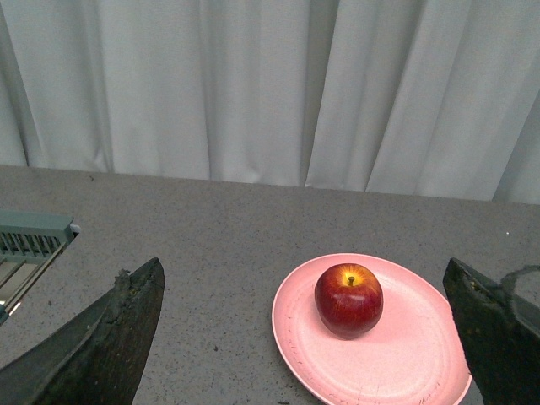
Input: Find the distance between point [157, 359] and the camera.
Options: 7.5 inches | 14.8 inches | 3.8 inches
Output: 14.8 inches
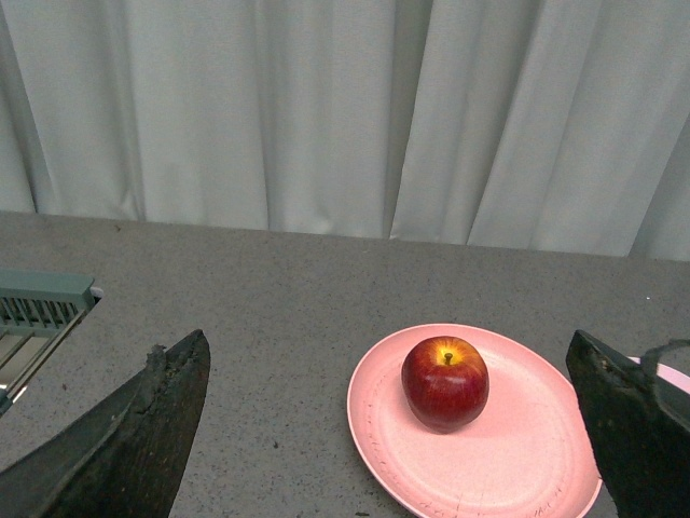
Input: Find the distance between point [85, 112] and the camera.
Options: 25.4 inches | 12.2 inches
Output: 25.4 inches
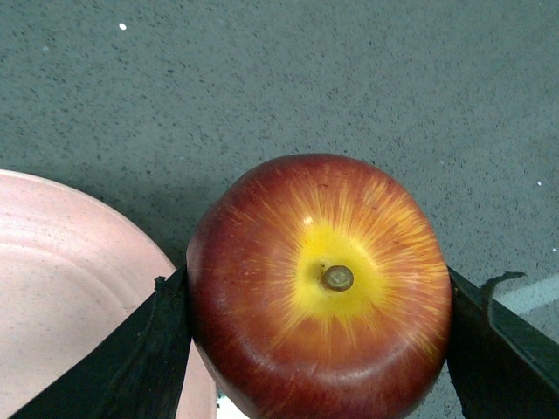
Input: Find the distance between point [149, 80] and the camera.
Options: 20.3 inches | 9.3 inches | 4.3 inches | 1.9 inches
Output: 9.3 inches
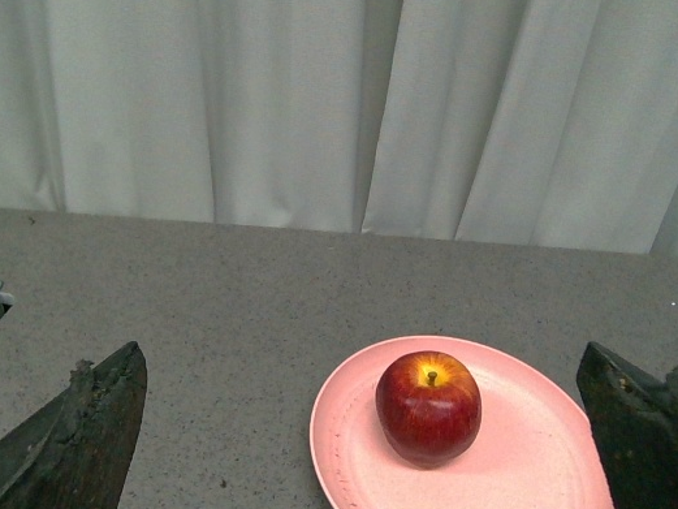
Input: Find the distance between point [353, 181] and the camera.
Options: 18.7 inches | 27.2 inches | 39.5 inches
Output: 27.2 inches
